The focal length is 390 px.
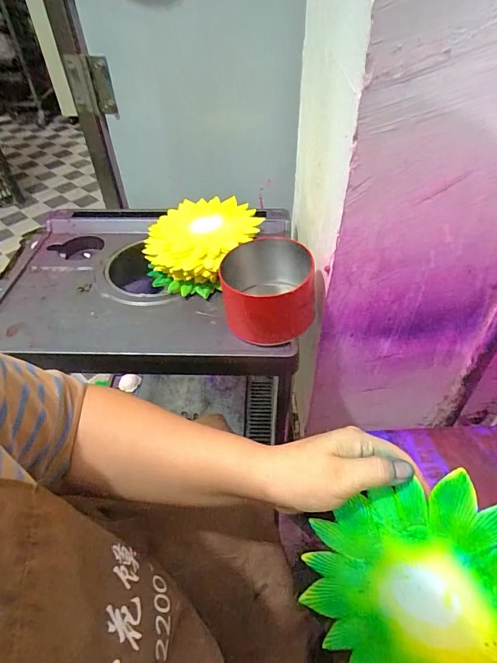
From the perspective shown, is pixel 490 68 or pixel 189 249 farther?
pixel 189 249

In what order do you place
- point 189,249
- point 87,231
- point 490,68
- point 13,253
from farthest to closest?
point 13,253 > point 87,231 > point 189,249 > point 490,68

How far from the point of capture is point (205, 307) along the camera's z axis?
1.992 ft

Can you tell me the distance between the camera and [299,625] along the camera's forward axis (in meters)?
0.475

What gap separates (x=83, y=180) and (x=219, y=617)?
7.417ft

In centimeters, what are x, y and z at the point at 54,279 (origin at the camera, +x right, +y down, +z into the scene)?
(-33.7, -9.1, 67.3)

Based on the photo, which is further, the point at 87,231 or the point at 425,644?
the point at 87,231

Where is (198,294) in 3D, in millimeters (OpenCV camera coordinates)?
(-80, -59, 627)

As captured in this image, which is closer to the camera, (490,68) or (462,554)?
(462,554)

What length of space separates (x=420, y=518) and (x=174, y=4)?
2.690 feet

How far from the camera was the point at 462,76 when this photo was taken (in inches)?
13.79

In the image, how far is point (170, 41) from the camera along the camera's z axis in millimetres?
755

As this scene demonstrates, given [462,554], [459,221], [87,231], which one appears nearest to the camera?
[462,554]

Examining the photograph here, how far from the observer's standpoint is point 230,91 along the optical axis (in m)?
0.856

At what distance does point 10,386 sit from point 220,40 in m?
0.741

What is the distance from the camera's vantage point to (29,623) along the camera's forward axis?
200 millimetres

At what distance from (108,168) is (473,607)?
99.9 centimetres

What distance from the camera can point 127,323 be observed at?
0.589 m

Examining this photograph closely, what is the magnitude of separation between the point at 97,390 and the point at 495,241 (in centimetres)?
49.1

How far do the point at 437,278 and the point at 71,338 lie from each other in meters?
0.523

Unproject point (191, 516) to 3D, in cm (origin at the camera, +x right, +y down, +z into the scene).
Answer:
(-6.4, 20.8, 43.7)

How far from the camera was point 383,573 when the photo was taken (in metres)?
0.285

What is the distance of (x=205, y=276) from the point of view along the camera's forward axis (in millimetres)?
608
